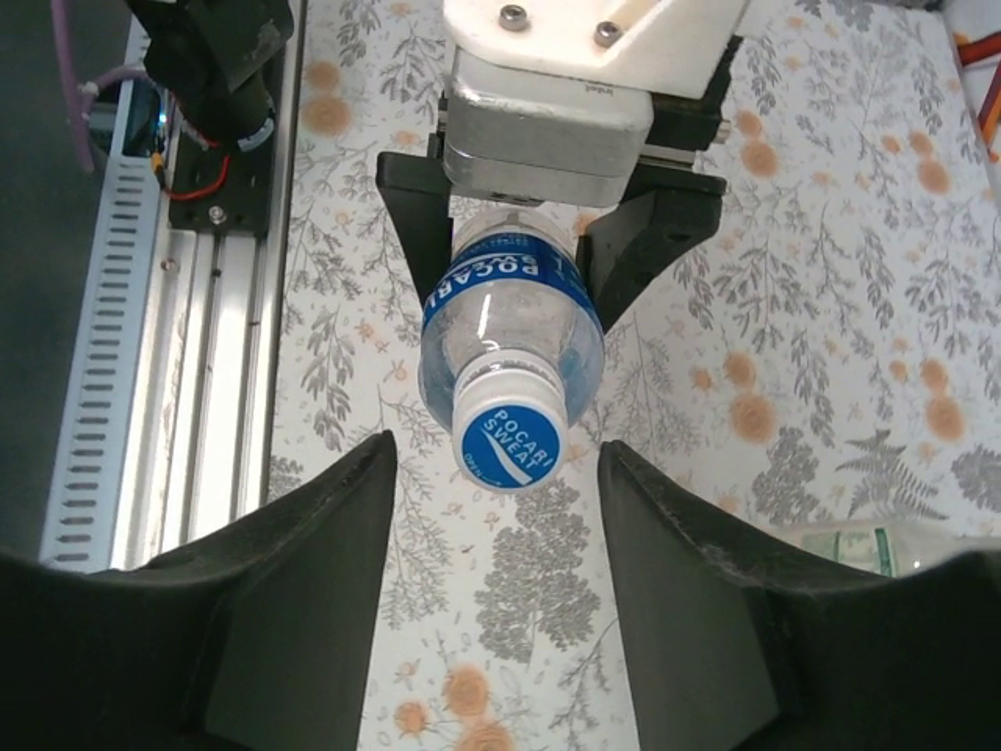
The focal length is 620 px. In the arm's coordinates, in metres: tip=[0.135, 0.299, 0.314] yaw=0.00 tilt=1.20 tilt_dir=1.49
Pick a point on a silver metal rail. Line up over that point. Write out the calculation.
Silver metal rail: at (172, 344)
Spot straight below the gripper: (487, 460)
Gap right in the picture ≈ -0.175 m
Gap up in the picture ≈ 0.126 m
Picture right, in the arm's axes = (cos(yaw), sin(yaw)) = (cos(0.00), sin(0.00)) = (1.000, 0.000)
Picture up, in the arm's axes = (-sin(yaw), cos(yaw)) = (0.000, 1.000)
Move = gap right · picture right + gap up · picture up = -0.175 · (1.000, 0.000) + 0.126 · (0.000, 1.000) = (-0.175, 0.126) m
Goal = tip + move = (0.135, 0.299) + (-0.175, 0.126) = (-0.040, 0.425) m
Length of the move = √((-0.175)² + 0.126²) = 0.216 m
Lined up to begin with (within 0.02 m)? 0.216 ≥ 0.02, so no
